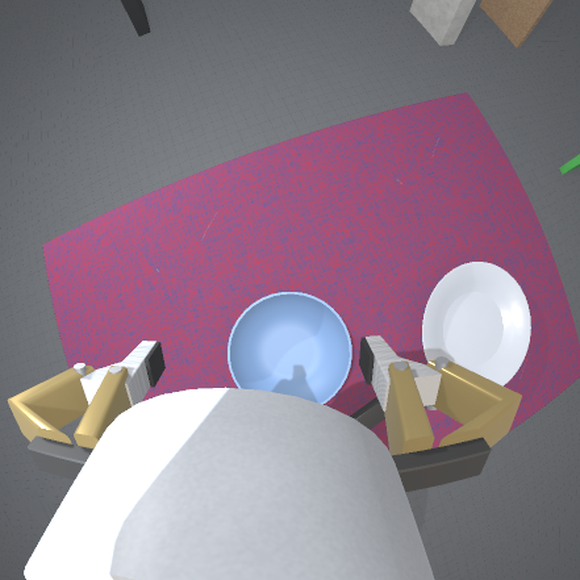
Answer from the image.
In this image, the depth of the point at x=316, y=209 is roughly 472 mm.
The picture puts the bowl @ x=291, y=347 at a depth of 449 mm.
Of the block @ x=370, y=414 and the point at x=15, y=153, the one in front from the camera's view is the block @ x=370, y=414.
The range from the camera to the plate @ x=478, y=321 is 451 mm.
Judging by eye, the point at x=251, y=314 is 430 mm from the camera.
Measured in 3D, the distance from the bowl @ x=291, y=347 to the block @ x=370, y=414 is 139 mm.
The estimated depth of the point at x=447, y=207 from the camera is 472 mm.
